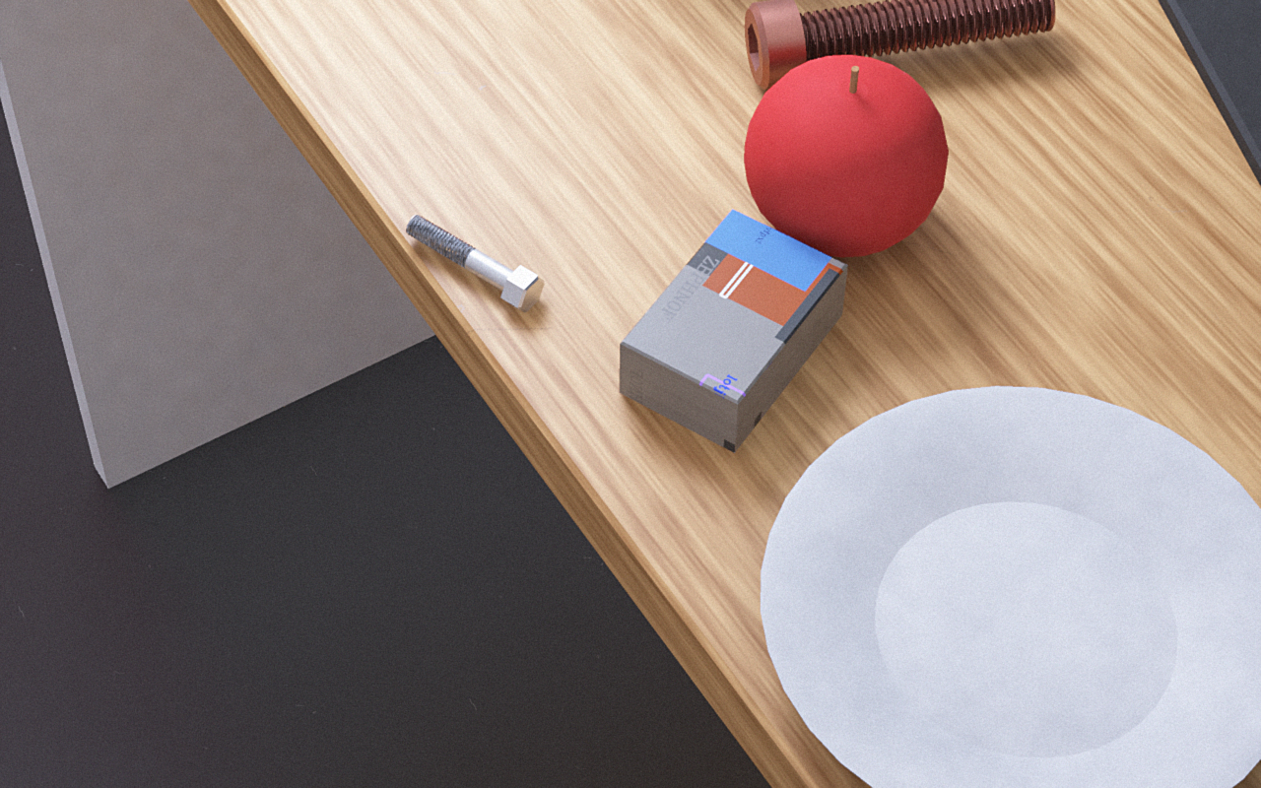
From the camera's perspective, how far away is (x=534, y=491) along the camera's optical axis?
1.65 m

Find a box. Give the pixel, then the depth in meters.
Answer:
(732, 330), 0.853 meters

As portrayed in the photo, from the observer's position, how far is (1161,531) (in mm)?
830

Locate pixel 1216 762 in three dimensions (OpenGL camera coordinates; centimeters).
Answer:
(16.9, -10.7, -77.3)

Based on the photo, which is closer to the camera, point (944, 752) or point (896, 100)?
point (944, 752)

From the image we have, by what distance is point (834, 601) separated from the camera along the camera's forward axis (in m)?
0.81

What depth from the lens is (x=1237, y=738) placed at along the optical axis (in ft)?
2.55

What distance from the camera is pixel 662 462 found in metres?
0.85

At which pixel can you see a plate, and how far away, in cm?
(1020, 599), 82.0 cm

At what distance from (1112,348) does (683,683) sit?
0.71 meters

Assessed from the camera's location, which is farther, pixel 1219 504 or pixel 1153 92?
pixel 1153 92

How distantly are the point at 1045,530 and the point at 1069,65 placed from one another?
208 millimetres

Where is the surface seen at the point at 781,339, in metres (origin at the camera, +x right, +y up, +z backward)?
(0.048, 0.017, -0.851)

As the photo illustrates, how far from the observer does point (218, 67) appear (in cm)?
143.6

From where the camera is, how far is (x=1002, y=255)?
909 millimetres

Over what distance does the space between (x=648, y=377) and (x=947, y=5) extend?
194 mm

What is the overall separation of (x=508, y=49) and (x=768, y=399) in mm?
185

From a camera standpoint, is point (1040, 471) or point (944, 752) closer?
point (944, 752)

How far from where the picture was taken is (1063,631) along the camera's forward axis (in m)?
0.81
